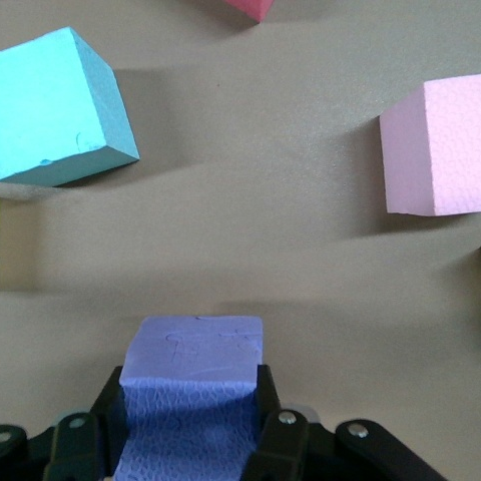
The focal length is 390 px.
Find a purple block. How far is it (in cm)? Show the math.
Position in the image: (189, 371)
Endpoints: (125, 395), (253, 402)
Apparent size = √((253 − 125)² + (402 − 395)²) = 128 px
Real size ≈ 4.5 cm
Depth = focal length × real size ÷ apparent size = 390 × 4.5 ÷ 128 = 13.7 cm
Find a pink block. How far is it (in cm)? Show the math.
Position in the image: (459, 139)
Endpoints: (456, 78), (467, 211)
Apparent size = √((467 − 456)² + (211 − 78)²) = 133 px
Real size ≈ 5.9 cm
Depth = focal length × real size ÷ apparent size = 390 × 5.9 ÷ 133 = 17.3 cm
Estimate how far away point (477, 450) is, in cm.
23.9
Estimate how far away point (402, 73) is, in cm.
22.7
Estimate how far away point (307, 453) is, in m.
0.105
